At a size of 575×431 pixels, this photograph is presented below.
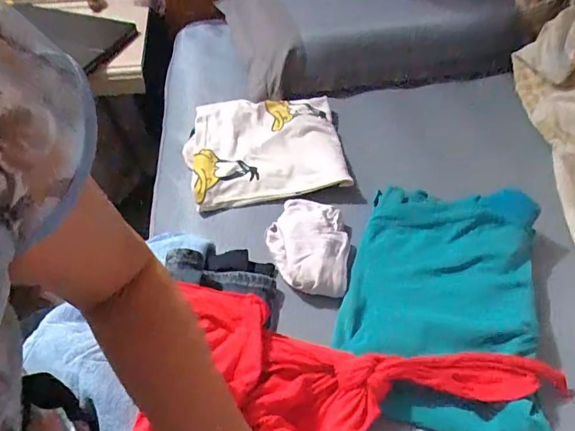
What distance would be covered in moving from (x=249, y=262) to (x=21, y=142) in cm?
42.9

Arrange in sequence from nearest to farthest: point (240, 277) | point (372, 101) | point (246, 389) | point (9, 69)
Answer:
point (9, 69), point (246, 389), point (240, 277), point (372, 101)

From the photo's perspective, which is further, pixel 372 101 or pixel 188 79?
pixel 188 79

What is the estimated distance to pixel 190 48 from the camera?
1.028 metres

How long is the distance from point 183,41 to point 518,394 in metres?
0.949

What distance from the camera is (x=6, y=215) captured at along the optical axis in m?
0.200

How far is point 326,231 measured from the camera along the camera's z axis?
1.994ft

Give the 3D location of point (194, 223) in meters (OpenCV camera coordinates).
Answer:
(-0.137, 0.012, 0.668)

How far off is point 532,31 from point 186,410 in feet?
2.800

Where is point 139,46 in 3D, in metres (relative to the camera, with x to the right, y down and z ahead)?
(-0.341, -0.389, 1.042)

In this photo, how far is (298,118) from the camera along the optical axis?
0.784 meters

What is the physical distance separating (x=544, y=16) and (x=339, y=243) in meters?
0.593

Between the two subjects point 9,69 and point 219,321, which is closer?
point 9,69

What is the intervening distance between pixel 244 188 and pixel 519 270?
0.378 meters

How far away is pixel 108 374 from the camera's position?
43.7 cm

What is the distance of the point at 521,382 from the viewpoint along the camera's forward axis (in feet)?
1.582

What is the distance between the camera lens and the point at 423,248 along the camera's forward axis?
0.610m

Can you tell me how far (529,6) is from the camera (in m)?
0.877

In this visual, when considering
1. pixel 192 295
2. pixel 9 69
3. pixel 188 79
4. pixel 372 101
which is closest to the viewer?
pixel 9 69

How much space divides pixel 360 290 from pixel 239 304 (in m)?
0.176

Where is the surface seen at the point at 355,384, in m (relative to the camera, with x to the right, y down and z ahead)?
(0.068, 0.169, 0.466)

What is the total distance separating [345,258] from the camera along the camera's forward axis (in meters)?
0.599

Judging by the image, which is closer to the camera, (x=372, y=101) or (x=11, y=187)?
(x=11, y=187)
